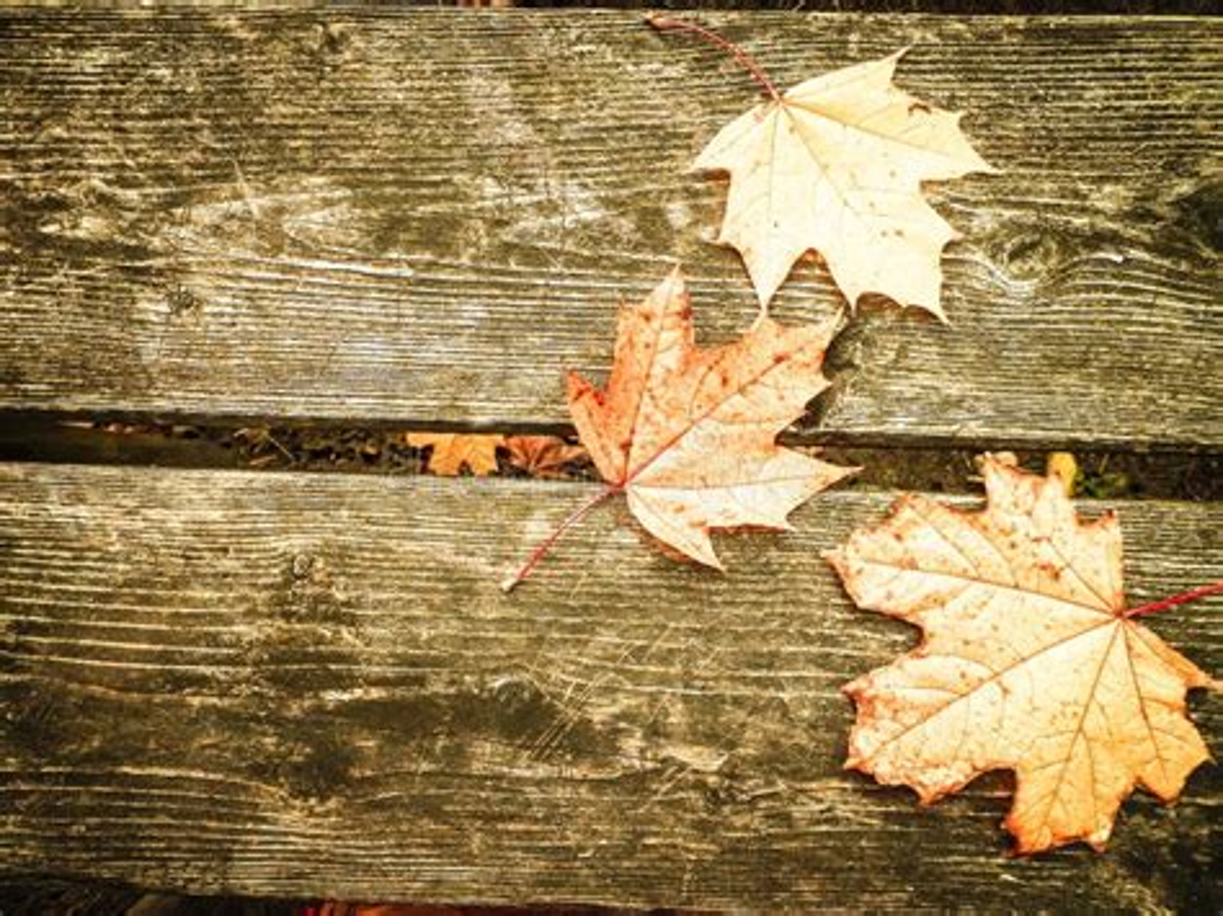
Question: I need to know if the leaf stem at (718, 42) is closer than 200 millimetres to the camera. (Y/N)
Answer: N

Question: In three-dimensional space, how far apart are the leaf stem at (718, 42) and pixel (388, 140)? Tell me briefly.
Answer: A string stretched from the leaf stem at (718, 42) to pixel (388, 140) would measure 105 millimetres.

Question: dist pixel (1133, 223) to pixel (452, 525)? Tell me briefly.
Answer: A straight line from pixel (1133, 223) to pixel (452, 525) would be 222 millimetres long.

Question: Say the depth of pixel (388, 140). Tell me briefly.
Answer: The distance between the lens and pixel (388, 140) is 329 millimetres.

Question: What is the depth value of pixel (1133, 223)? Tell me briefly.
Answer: The distance from the camera to pixel (1133, 223) is 323 millimetres.

